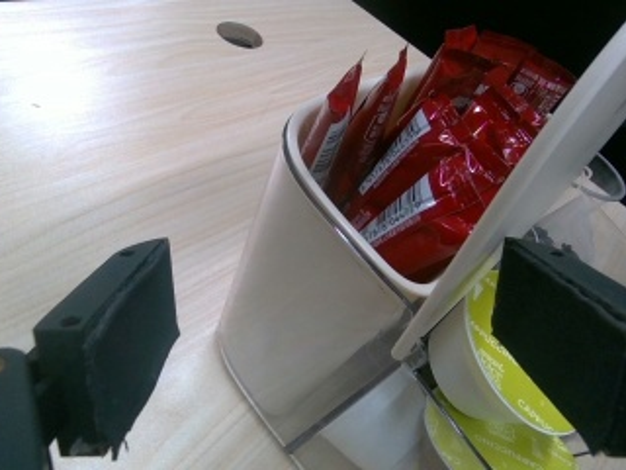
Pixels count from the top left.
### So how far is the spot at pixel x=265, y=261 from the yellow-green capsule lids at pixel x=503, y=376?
Close to 8.7 centimetres.

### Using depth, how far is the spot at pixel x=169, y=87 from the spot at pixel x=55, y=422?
The distance is about 33.1 centimetres.

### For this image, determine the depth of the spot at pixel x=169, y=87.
34.4 centimetres, roughly.

